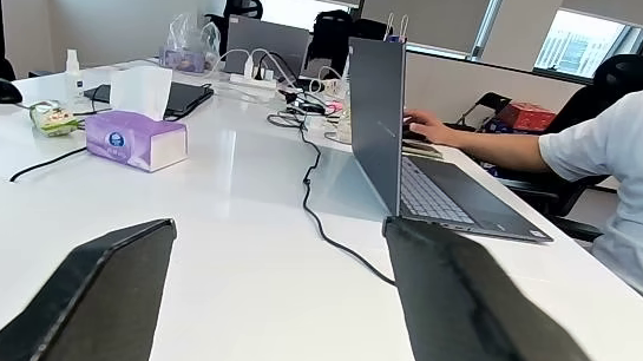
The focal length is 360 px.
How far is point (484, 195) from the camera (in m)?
0.724
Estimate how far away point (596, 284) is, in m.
0.473
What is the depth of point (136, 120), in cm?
54.8
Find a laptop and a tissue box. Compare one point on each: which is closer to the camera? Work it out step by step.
Laptop: pixel (428, 190), depth: about 65.6 cm
Tissue box: pixel (126, 137), depth: about 52.4 cm
Depths: 52.4 < 65.6
Closer to the camera: tissue box
